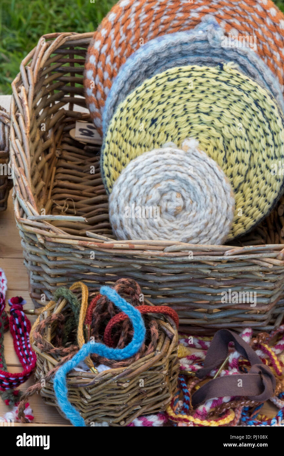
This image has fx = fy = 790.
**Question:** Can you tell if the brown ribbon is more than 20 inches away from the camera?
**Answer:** yes

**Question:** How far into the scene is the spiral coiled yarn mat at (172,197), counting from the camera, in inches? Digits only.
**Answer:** 37.6

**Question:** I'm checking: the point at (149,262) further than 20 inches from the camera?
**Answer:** yes

